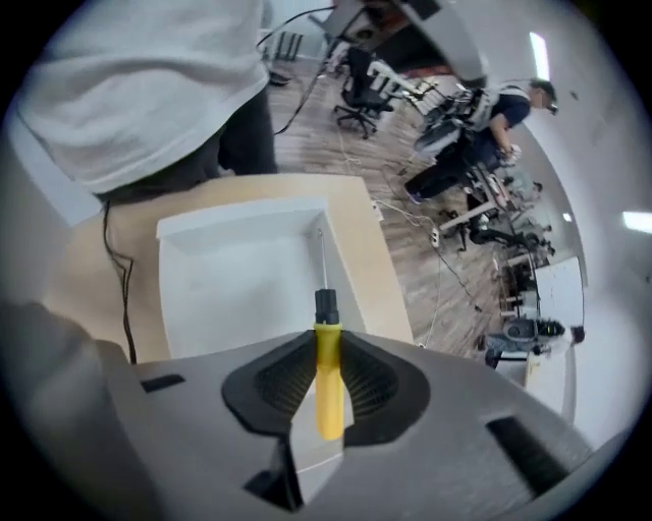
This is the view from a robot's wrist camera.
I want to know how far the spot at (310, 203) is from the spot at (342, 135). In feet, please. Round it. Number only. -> 6
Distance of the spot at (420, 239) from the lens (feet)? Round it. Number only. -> 5
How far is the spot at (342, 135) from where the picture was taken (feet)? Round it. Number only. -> 5
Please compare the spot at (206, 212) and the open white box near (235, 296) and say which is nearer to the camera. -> spot at (206, 212)
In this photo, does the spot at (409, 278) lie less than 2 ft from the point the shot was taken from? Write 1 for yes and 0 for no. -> 0
